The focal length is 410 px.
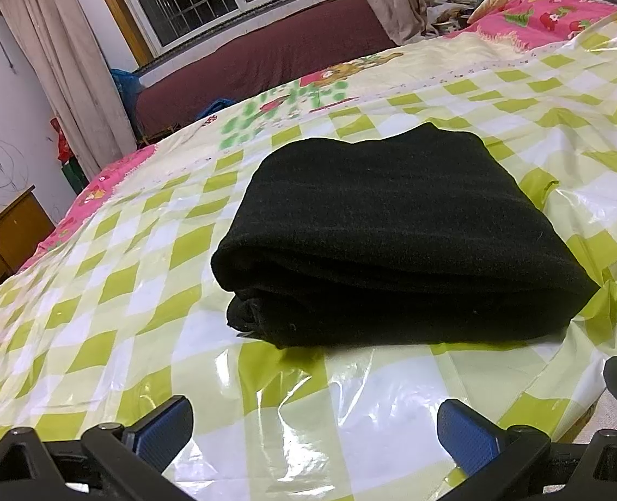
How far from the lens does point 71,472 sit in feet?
0.26

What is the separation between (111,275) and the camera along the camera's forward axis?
48.0cm

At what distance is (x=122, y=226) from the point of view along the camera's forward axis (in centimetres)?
61.3

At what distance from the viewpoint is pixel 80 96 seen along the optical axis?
2181 mm

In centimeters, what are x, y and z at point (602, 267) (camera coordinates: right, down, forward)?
(17.6, 0.4, 19.8)

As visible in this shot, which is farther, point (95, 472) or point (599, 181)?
point (599, 181)

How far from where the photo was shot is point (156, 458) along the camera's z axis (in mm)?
100

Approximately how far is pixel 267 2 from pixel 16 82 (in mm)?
1723

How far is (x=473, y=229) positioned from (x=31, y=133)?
2825mm

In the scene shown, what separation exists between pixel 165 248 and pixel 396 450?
0.38 meters

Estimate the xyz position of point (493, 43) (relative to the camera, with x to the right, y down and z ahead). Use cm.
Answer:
(44.2, -52.0, 82.9)

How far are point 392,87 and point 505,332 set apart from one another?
0.68m

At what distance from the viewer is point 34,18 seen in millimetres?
1893

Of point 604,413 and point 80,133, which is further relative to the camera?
point 80,133

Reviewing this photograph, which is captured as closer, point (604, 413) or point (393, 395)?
point (604, 413)

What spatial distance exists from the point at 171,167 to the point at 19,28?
2.36 metres

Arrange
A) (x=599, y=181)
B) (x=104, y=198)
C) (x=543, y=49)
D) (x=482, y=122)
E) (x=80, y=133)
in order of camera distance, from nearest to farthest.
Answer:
(x=599, y=181) < (x=482, y=122) < (x=543, y=49) < (x=104, y=198) < (x=80, y=133)

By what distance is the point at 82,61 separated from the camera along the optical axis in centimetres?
210.9

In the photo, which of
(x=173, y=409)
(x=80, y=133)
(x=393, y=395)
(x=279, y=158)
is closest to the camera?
(x=173, y=409)

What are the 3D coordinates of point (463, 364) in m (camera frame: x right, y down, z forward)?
(0.073, 0.052, 0.178)

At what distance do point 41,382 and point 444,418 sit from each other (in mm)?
406

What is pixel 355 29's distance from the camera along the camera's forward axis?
2.05m

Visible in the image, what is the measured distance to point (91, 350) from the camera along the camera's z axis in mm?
352
